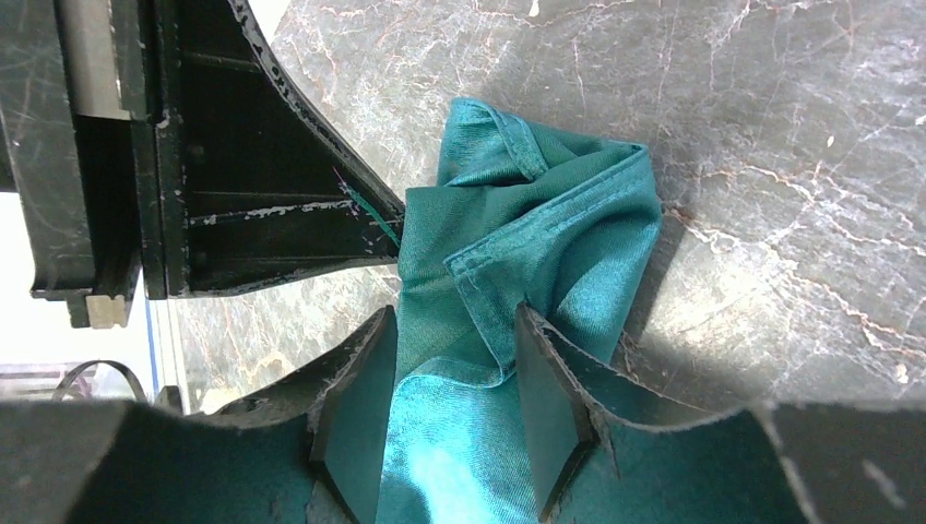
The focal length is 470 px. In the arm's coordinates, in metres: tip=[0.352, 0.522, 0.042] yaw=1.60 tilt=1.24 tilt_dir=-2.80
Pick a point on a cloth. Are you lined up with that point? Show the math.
Cloth: at (532, 228)
Going straight down, the gripper lands at: (465, 317)
Error right in the picture ≈ 0.030 m
Error up in the picture ≈ 0.023 m
Picture right, in the arm's axes = (cos(yaw), sin(yaw)) = (cos(1.60), sin(1.60)) = (-0.029, 1.000)
Picture up, in the arm's axes = (-sin(yaw), cos(yaw)) = (-1.000, -0.029)
Move = error right × picture right + error up × picture up = 0.030 × (-0.029, 1.000) + 0.023 × (-1.000, -0.029) = (-0.024, 0.029) m
Goal = tip + move = (0.352, 0.522) + (-0.024, 0.029) = (0.328, 0.551) m
Length of the move = √((-0.024)² + 0.029²) = 0.038 m
Lined up (within 0.02 m)? 0.038 ≥ 0.02, so no
